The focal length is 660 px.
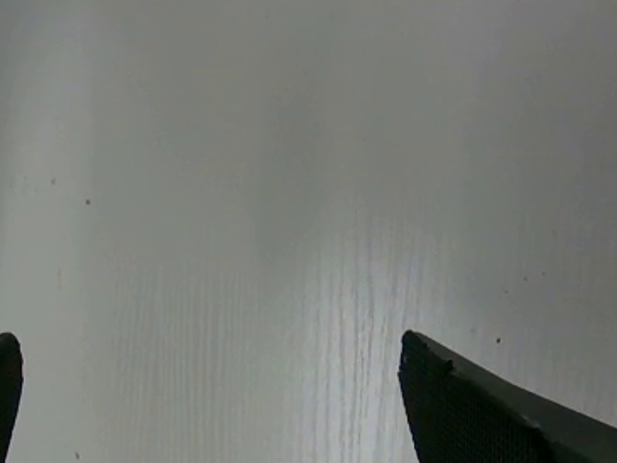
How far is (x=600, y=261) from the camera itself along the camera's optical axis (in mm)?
240

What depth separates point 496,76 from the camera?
10.13 inches

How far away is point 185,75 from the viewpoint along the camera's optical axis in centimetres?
31.8

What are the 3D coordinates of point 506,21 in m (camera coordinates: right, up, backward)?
(0.072, 0.077, -0.257)

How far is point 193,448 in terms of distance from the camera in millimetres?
308

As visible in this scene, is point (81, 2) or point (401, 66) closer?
point (401, 66)

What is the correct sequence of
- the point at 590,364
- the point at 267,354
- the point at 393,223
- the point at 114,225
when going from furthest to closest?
the point at 114,225 > the point at 267,354 > the point at 393,223 > the point at 590,364

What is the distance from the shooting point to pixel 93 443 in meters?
0.34

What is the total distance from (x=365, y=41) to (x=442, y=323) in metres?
0.12

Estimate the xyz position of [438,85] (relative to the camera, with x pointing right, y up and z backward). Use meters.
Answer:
(0.049, 0.056, -0.266)

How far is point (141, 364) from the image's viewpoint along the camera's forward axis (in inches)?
12.72

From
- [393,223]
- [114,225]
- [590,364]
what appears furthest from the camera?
[114,225]

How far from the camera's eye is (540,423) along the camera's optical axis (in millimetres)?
97

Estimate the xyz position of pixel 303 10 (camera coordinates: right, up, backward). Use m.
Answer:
(-0.003, 0.095, -0.292)

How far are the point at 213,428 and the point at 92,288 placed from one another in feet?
0.33

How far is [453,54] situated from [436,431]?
0.572 feet

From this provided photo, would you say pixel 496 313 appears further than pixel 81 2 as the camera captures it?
No

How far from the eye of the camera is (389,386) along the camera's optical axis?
269 millimetres

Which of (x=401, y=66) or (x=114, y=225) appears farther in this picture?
(x=114, y=225)

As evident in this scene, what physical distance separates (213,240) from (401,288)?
9.1 cm

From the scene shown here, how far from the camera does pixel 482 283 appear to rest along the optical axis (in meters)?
0.26

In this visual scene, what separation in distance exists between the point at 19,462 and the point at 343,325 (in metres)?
0.22

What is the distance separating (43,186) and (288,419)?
0.623ft
